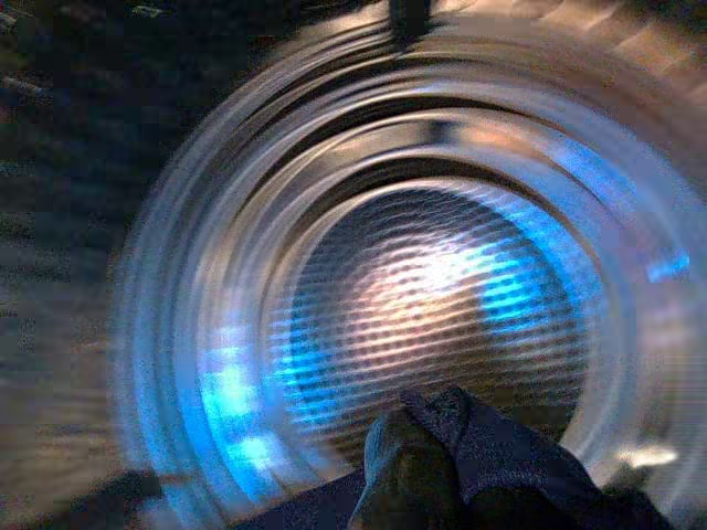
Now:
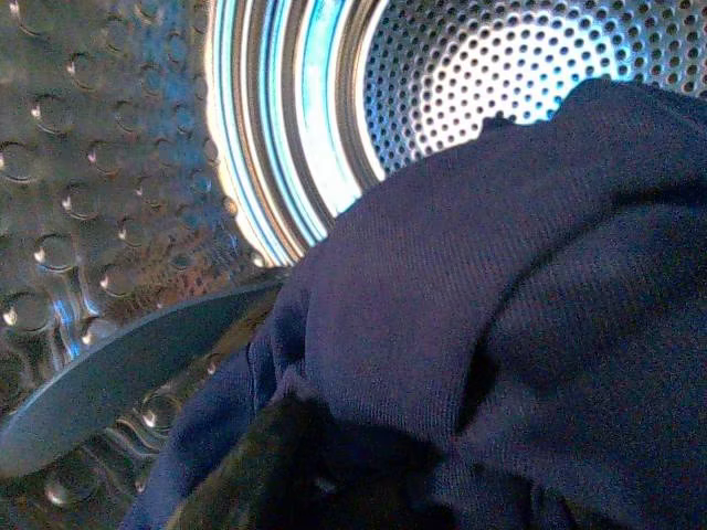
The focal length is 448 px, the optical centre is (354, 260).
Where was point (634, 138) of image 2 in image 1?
moved
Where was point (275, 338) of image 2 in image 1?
on the gripper
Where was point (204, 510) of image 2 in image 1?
on the gripper
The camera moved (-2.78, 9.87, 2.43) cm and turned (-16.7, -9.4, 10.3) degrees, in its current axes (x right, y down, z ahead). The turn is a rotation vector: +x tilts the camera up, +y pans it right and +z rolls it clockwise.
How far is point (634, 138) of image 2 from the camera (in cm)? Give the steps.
Same point in image 1: it moved, so can't triangulate
Depth by eye: about 6.3 cm
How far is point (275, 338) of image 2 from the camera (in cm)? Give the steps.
Same point in image 1: it moves with the camera, so can't triangulate
Depth by eye: about 10.2 cm
